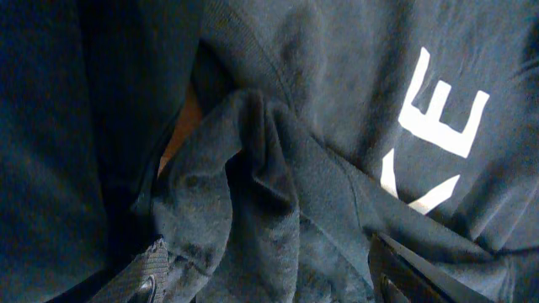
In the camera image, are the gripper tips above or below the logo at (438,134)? below
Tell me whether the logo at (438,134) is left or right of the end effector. right
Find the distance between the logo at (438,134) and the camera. ~19.1 cm
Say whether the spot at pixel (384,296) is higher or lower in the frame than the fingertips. lower
